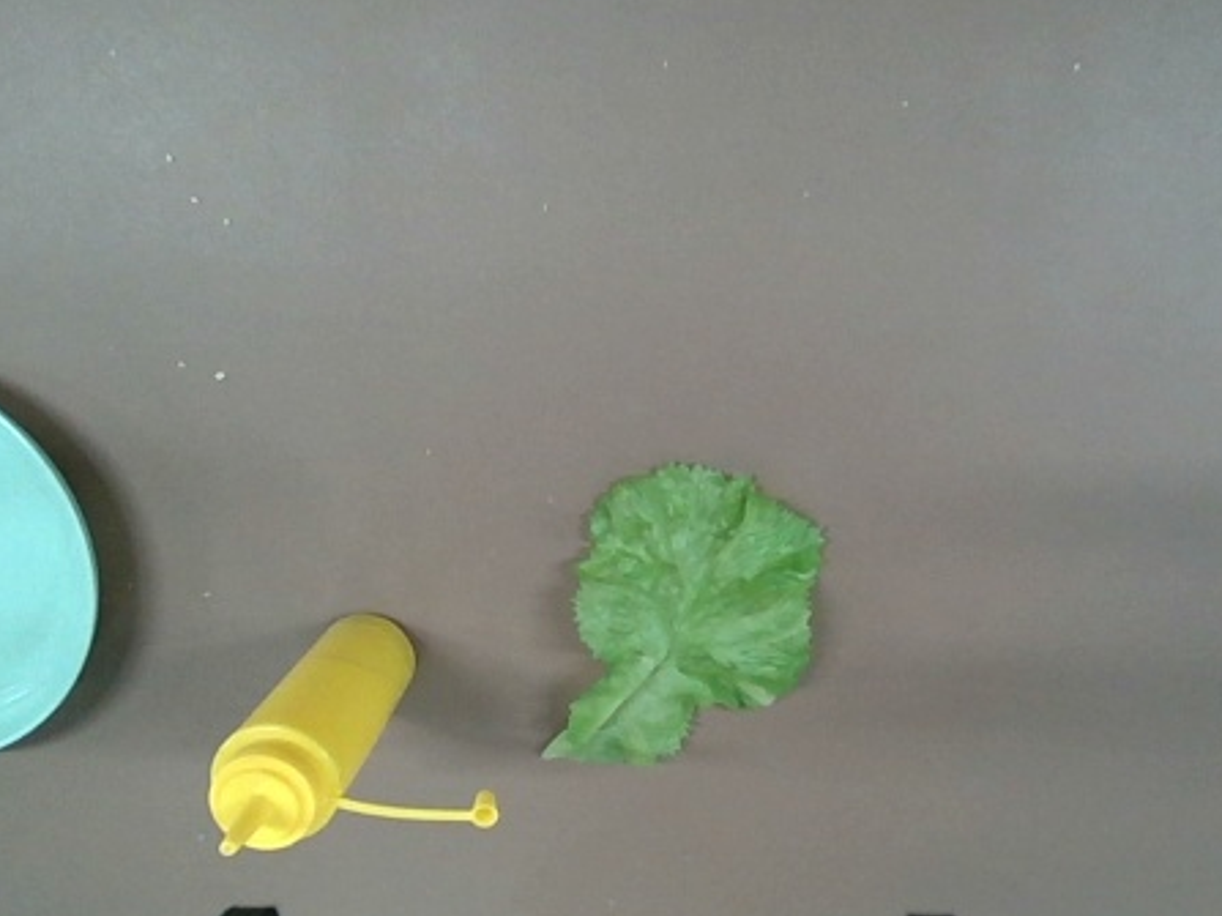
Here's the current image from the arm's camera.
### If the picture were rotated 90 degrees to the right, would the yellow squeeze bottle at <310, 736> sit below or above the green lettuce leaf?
above

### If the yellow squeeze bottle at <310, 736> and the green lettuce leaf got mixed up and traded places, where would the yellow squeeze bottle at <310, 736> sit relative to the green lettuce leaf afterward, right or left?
right

